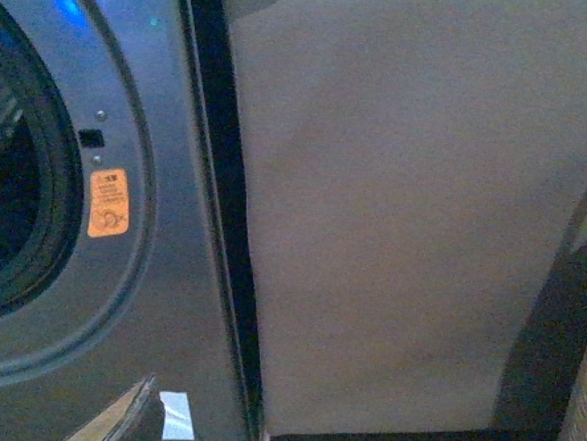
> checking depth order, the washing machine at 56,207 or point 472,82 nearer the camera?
Point 472,82.
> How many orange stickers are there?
Just one.
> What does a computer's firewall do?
It filters network traffic to block unwanted connections.
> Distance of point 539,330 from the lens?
0.488 metres.
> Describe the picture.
A grey front-loading machine with a round door stands on the left, beside a large plain greyish surface, with dark gaps and shadows around it.
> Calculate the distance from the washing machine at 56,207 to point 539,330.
0.461 metres.
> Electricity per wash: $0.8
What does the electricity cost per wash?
$0.8 per wash.
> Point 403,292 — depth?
0.476 metres.
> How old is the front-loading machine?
I can't tell its age from the photo.
